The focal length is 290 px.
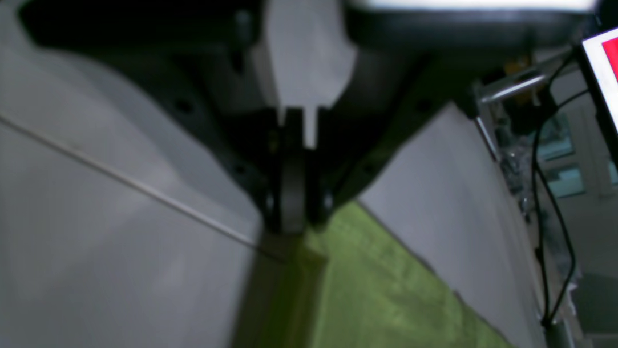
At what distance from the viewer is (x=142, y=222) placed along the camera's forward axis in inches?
2.84

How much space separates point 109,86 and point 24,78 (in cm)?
1.7

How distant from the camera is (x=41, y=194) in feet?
0.198

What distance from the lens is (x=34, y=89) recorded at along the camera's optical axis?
0.216ft

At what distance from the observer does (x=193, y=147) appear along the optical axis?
89mm

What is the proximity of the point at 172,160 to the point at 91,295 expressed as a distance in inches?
1.43

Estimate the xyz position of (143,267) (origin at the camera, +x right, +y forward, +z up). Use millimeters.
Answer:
(-39, 69, -22)

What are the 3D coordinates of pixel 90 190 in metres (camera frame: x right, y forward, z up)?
(-0.049, 0.066, -0.004)

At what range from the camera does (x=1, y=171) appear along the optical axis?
57mm

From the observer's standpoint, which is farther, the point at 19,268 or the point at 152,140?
the point at 152,140

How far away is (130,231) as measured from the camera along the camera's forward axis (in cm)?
7.0

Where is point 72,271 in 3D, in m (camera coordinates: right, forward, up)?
(-0.048, 0.060, -0.020)

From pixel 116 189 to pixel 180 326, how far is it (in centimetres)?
3.6

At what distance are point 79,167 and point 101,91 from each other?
2.2cm

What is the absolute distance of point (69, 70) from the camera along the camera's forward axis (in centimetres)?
7.3

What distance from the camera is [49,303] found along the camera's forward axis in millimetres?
56

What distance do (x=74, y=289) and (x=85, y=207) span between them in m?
0.017

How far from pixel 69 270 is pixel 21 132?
0.030m

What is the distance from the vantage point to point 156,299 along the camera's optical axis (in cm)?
6.9
